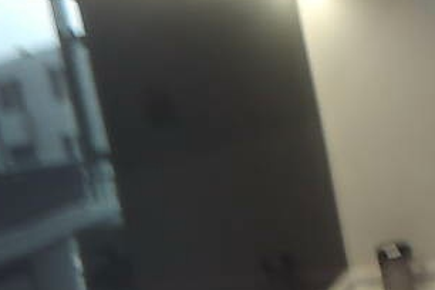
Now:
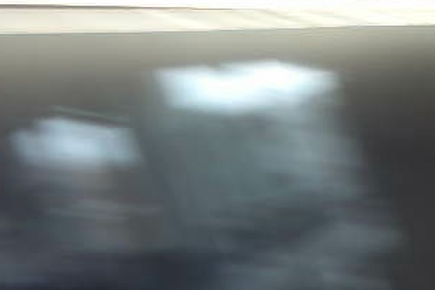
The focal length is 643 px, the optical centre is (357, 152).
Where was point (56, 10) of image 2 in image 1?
out of view
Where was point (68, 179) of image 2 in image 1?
out of view
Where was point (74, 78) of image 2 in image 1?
out of view
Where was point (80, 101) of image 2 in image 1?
out of view
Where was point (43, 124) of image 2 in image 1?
out of view
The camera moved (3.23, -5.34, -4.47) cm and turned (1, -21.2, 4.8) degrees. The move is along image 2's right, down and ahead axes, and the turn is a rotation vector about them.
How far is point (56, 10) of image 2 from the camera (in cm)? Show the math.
Match in image 1: out of view, so can't triangulate
Depth by eye ≈ 69.9 cm
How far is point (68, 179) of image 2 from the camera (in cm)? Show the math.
Match in image 1: out of view, so can't triangulate
Depth by eye ≈ 65.5 cm
